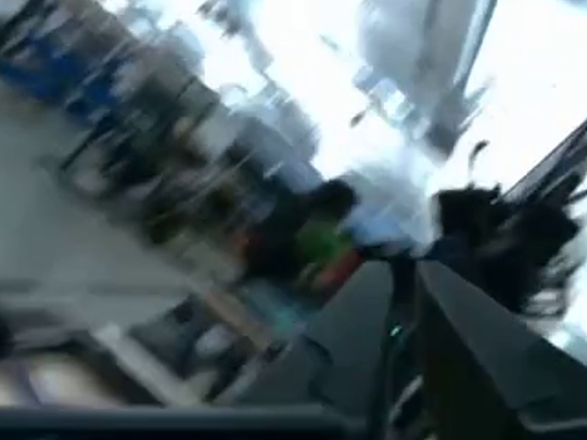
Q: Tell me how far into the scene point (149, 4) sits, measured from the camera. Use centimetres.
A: 528.8 centimetres
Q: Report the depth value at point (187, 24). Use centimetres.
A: 527.1 centimetres
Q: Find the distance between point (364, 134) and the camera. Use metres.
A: 5.248 metres
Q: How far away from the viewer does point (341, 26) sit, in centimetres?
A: 489.8 centimetres
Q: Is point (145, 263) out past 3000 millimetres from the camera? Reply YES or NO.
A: YES
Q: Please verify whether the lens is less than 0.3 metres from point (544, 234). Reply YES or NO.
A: NO
